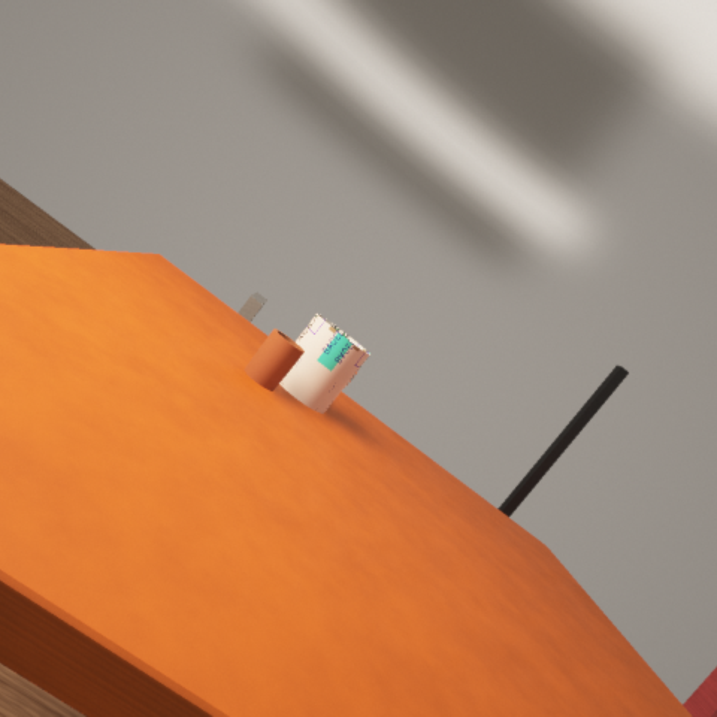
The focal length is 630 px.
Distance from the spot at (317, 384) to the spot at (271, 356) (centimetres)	10.7cm
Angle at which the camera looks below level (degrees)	4 degrees
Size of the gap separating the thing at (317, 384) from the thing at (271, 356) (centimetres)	4.5cm
